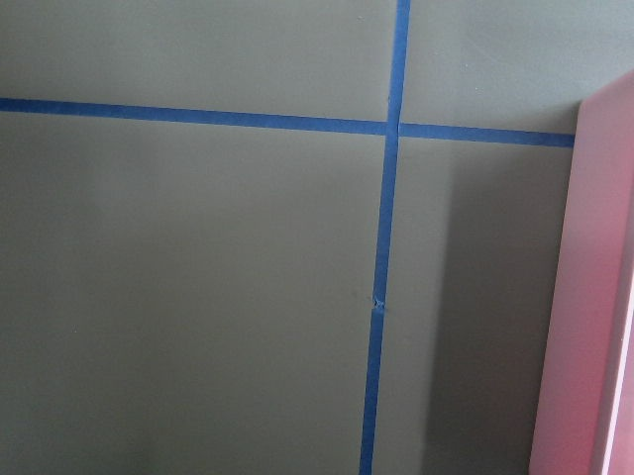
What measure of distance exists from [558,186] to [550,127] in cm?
4.4

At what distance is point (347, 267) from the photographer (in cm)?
35.4

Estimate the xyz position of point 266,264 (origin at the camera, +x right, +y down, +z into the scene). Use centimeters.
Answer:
(-3.9, 1.9, 35.6)

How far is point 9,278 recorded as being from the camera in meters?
0.363

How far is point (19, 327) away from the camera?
367mm

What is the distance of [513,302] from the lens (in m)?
0.352

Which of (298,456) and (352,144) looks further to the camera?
(298,456)

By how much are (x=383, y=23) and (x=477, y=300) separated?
0.718 feet

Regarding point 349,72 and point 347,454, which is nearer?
point 349,72

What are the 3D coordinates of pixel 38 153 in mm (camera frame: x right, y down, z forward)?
(-215, -67, 353)

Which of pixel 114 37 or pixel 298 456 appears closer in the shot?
pixel 114 37

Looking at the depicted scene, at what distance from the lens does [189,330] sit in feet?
1.190

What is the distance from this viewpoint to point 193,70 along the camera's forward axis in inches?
13.56

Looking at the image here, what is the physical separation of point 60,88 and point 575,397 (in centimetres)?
42.4

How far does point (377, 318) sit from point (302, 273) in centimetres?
6.8

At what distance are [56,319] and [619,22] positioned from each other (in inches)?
18.94

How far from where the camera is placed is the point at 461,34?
336 mm

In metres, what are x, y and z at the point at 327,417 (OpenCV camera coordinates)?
(0.008, 0.140, 0.365)

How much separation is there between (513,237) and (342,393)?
17.9 cm

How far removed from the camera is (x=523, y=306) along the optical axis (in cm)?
35.2

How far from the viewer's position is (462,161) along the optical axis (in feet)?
1.129
